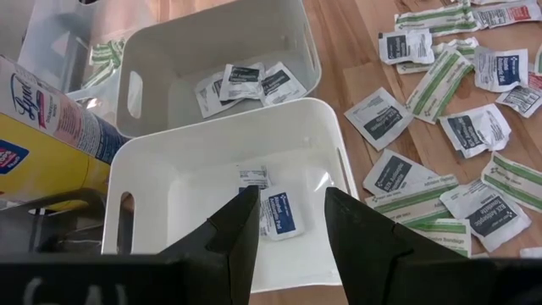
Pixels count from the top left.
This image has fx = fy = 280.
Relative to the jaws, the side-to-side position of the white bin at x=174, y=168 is 11.6 cm to the left.
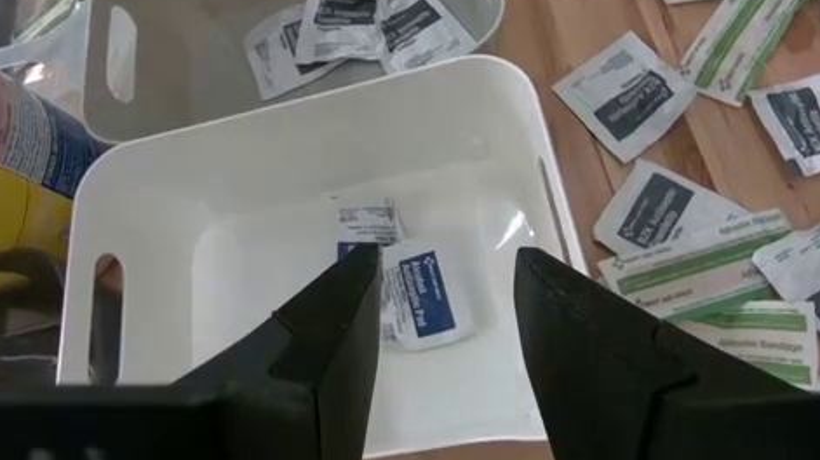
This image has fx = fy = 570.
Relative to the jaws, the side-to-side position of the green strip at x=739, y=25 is 15.8 cm to the right.
